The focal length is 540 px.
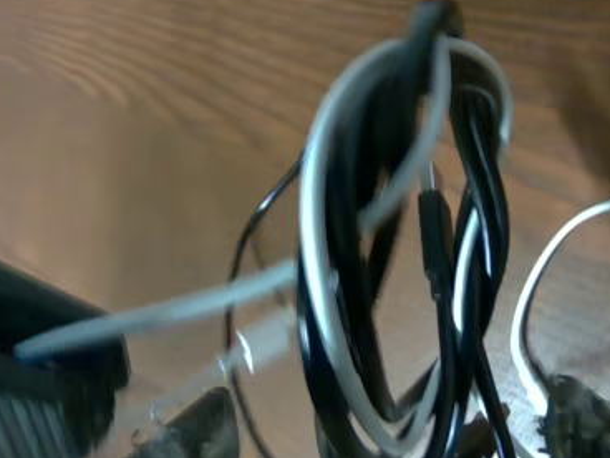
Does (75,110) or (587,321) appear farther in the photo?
(75,110)

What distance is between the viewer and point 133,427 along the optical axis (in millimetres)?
428

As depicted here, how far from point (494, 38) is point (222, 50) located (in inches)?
7.90

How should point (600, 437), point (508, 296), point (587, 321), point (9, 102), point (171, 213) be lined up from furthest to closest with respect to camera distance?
1. point (9, 102)
2. point (171, 213)
3. point (508, 296)
4. point (587, 321)
5. point (600, 437)

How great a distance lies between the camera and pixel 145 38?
0.45m

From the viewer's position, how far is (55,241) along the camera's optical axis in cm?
55.0

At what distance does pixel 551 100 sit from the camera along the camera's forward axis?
0.678 feet

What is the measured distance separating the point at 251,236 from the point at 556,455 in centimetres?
26.7

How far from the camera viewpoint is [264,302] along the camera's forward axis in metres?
0.33

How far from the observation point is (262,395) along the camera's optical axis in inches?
12.71

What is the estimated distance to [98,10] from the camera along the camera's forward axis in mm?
512

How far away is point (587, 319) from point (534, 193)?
0.177 ft

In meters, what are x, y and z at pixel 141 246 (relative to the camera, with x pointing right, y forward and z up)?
(-0.123, 0.434, -0.014)

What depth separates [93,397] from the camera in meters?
0.08

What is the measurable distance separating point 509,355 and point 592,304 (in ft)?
0.13

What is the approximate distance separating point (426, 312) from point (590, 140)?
0.10 meters

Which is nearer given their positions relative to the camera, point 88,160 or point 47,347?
point 47,347

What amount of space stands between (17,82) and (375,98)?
64.9 centimetres

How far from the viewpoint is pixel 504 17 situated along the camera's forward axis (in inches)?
8.81

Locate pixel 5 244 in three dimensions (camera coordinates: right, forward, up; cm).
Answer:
(-33.0, 64.9, -1.8)

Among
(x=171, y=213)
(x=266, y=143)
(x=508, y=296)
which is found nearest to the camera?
(x=508, y=296)

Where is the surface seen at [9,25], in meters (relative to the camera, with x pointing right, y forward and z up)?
(-0.339, 0.680, 0.235)

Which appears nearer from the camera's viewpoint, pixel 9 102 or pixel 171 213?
pixel 171 213
